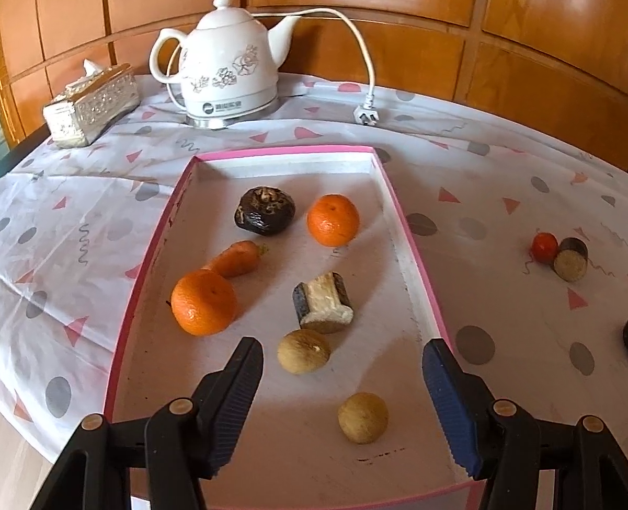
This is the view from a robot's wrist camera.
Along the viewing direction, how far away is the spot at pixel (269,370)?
The depth is 7.1 inches.

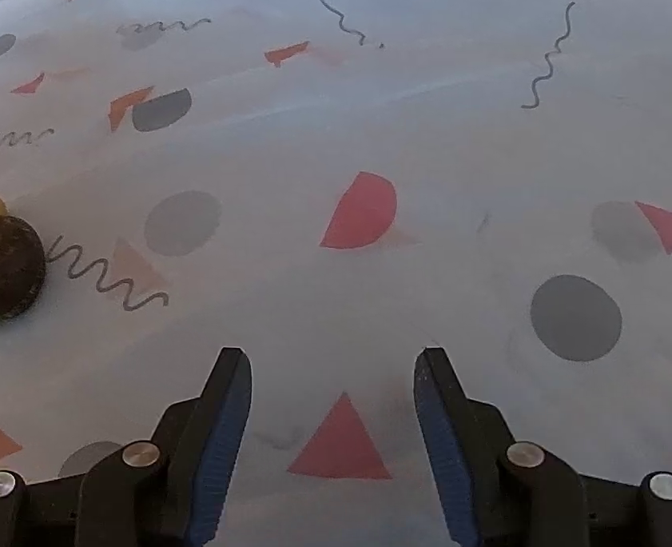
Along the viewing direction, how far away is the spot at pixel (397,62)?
The depth is 8.6 inches.

